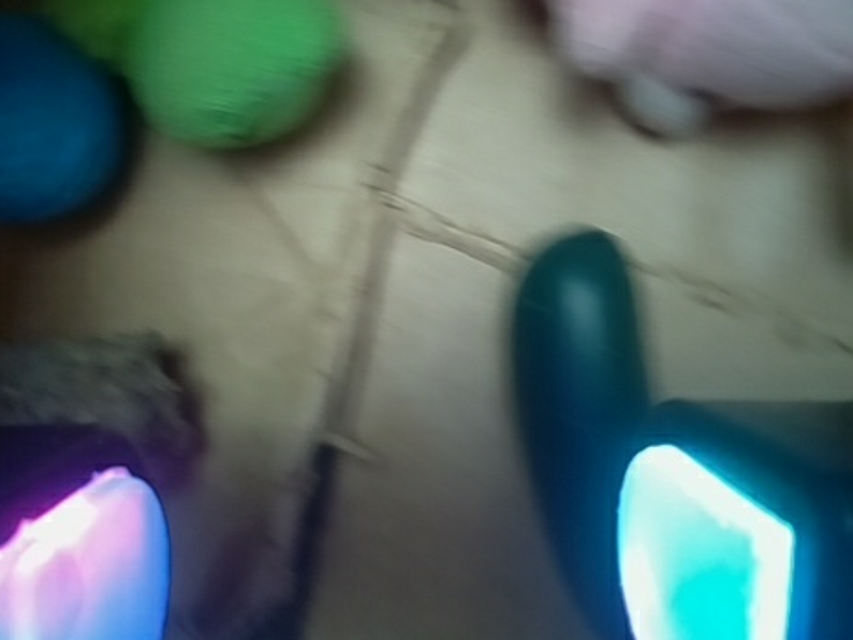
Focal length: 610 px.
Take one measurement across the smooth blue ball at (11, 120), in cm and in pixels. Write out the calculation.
Physical size ≈ 3.9 cm
Edge pixels: (11, 13), (11, 221)
Apparent size = 221 − 13 = 208 px
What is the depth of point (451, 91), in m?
0.119
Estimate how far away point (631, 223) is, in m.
0.112
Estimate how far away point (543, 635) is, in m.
0.110
